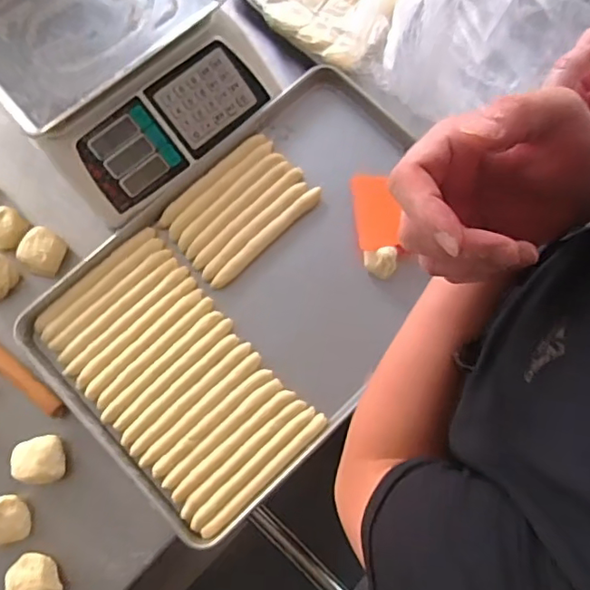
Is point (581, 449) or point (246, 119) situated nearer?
point (581, 449)

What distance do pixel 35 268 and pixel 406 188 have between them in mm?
684

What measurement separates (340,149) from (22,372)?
1.834 ft

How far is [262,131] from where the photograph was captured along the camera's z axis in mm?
857

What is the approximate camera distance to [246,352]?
0.755 metres

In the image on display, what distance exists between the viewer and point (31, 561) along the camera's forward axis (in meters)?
0.678

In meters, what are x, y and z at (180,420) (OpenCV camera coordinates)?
(-0.149, 0.165, 0.730)

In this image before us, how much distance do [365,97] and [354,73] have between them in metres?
0.038

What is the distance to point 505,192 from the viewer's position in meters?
0.318

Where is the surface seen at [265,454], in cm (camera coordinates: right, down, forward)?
(-3.9, 20.7, 72.1)

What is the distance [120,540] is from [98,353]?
0.247 m

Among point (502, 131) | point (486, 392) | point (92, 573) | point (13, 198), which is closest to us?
point (502, 131)

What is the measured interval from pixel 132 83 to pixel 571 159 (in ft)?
2.107

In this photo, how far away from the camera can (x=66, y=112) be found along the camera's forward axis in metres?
0.747

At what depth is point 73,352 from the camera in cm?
77.0

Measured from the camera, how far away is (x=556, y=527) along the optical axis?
224 mm

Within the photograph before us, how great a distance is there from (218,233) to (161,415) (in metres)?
0.272

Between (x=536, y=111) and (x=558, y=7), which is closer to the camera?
(x=536, y=111)

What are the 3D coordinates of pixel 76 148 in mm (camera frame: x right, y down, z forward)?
(-294, -197, 769)

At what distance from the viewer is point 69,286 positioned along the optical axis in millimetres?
796

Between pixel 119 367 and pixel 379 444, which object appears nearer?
pixel 379 444

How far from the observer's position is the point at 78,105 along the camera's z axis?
0.750 m

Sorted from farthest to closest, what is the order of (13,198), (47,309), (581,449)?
(13,198)
(47,309)
(581,449)
